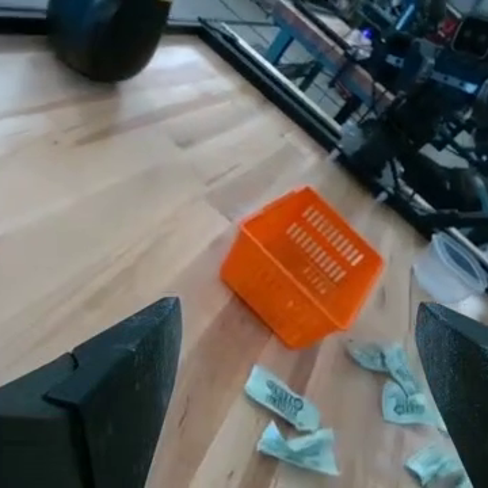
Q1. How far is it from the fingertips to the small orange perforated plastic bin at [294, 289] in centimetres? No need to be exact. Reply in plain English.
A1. Roughly 22 cm.

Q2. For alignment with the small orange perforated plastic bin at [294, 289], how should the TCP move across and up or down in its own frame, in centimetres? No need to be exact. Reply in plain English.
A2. Move the gripper 1 cm right and 9 cm down.

